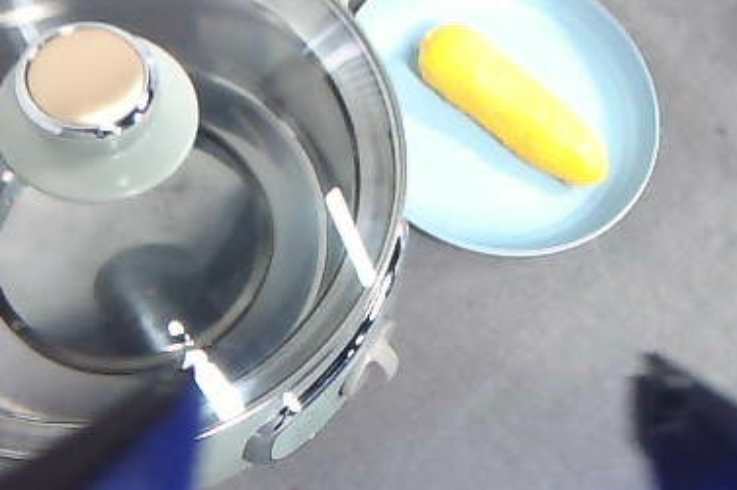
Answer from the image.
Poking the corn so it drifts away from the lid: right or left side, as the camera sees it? left
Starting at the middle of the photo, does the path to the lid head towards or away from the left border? towards
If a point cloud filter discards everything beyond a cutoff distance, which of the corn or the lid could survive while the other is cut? the lid
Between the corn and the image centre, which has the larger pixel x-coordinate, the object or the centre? the object
